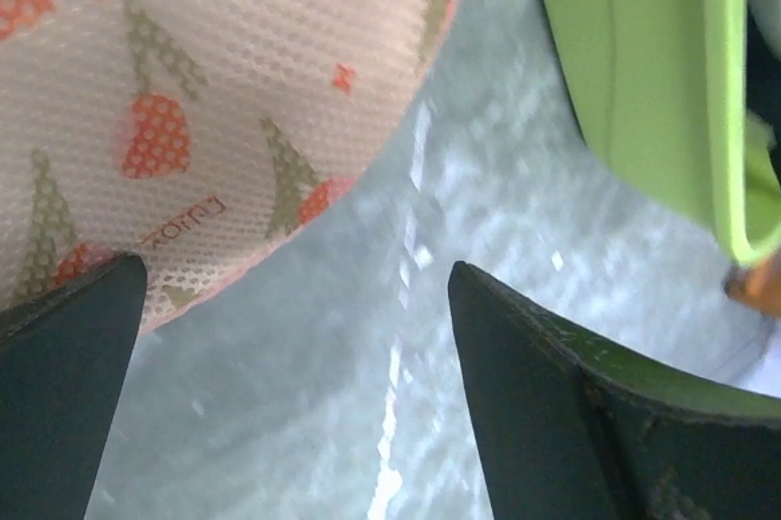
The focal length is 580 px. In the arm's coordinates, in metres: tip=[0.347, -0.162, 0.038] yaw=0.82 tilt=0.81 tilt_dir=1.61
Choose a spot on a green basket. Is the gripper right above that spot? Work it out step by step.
Green basket: pixel (635, 40)
Going straight down, the gripper lands at: (231, 228)
Error right in the image ≈ 0.124 m
Error up in the image ≈ 0.055 m
Image right, in the arm's axes = (cos(yaw), sin(yaw)) = (cos(0.82), sin(0.82)) = (0.682, 0.731)
Image up, in the arm's axes = (-sin(yaw), cos(yaw)) = (-0.731, 0.682)
Move = error right · image right + error up · image up = 0.124 · (0.682, 0.731) + 0.055 · (-0.731, 0.682) = (0.044, 0.128) m
New position = tip + move = (0.347, -0.162) + (0.044, 0.128) = (0.391, -0.034) m
Length of the move = √(0.044² + 0.128²) = 0.135 m
Lined up (within 0.02 m)? 0.135 ≥ 0.02, so no
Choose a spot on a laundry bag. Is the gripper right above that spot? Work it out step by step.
Laundry bag: pixel (87, 52)
Going straight down, the gripper lands at: (231, 228)
Error right in the image ≈ -0.043 m
Error up in the image ≈ 0.057 m
Image right, in the arm's axes = (cos(yaw), sin(yaw)) = (cos(0.82), sin(0.82)) = (0.682, 0.731)
Image up, in the arm's axes = (-sin(yaw), cos(yaw)) = (-0.731, 0.682)
Move = error right · image right + error up · image up = -0.043 · (0.682, 0.731) + 0.057 · (-0.731, 0.682) = (-0.071, 0.007) m
New position = tip + move = (0.347, -0.162) + (-0.071, 0.007) = (0.276, -0.155) m
Length of the move = √((-0.071)² + 0.007²) = 0.071 m
Lined up (within 0.02 m)? 0.071 ≥ 0.02, so no
